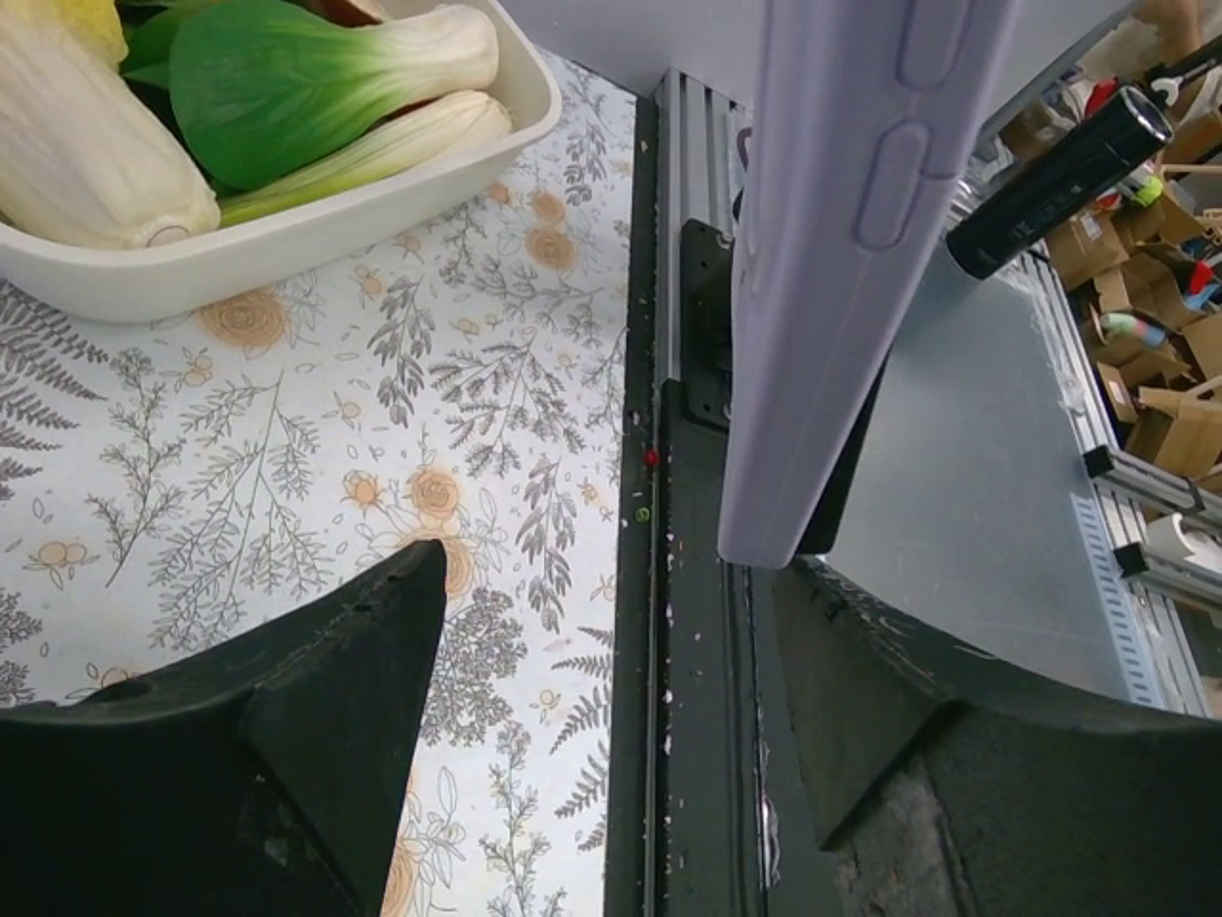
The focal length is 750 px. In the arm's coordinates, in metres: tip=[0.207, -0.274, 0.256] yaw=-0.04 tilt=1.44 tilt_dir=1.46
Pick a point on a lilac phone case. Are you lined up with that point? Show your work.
Lilac phone case: pixel (871, 94)
Where the gripper would land if lowered straight down: (368, 761)
Offset right in the picture ≈ -0.029 m (measured in the arm's xy plane; from this camera angle, the point appears right of the landing spot)
Offset up in the picture ≈ -0.012 m (measured in the arm's xy plane; from this camera angle, the point appears above the landing spot)
Picture right, in the arm's axes = (cos(yaw), sin(yaw)) = (cos(-0.04), sin(-0.04)) = (0.999, -0.040)
Picture up, in the arm's axes = (-sin(yaw), cos(yaw)) = (0.040, 0.999)
Move = offset right · picture right + offset up · picture up = -0.029 · (0.999, -0.040) + (-0.012) · (0.040, 0.999) = (-0.029, -0.011) m
Goal = tip + move = (0.207, -0.274) + (-0.029, -0.011) = (0.178, -0.285) m
Length of the move = √((-0.029)² + (-0.011)²) = 0.031 m
Lined up (within 0.02 m)? 0.031 ≥ 0.02, so no
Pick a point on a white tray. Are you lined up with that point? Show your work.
White tray: pixel (146, 285)
Where the gripper would land if lowered straight down: (368, 761)
Offset right in the picture ≈ -0.139 m
Offset up in the picture ≈ 0.174 m
Picture right, in the arm's axes = (cos(yaw), sin(yaw)) = (cos(-0.04), sin(-0.04)) = (0.999, -0.040)
Picture up, in the arm's axes = (-sin(yaw), cos(yaw)) = (0.040, 0.999)
Move = offset right · picture right + offset up · picture up = -0.139 · (0.999, -0.040) + 0.174 · (0.040, 0.999) = (-0.132, 0.179) m
Goal = tip + move = (0.207, -0.274) + (-0.132, 0.179) = (0.075, -0.095) m
Length of the move = √((-0.132)² + 0.179²) = 0.222 m
Lined up (within 0.02 m)? 0.222 ≥ 0.02, so no
